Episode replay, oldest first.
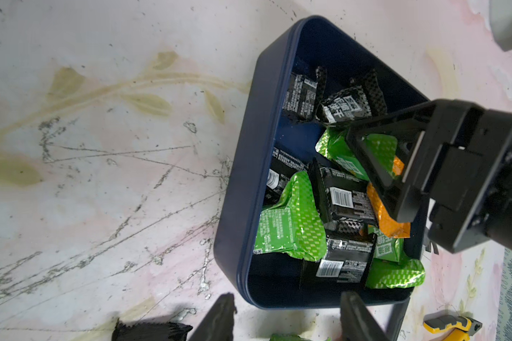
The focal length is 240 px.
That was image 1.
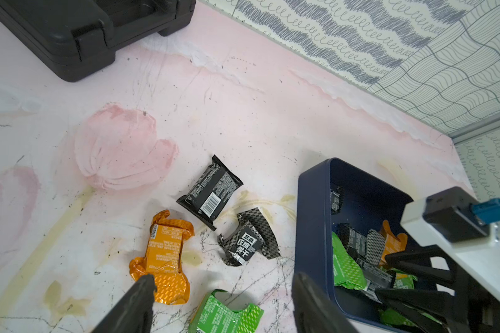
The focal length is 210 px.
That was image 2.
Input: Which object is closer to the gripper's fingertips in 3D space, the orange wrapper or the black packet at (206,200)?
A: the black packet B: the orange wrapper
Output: B
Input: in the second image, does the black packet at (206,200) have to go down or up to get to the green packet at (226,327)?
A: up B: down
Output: B
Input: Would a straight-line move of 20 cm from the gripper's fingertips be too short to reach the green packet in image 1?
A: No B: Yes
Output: A
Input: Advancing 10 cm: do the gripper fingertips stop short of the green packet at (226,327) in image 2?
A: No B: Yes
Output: A
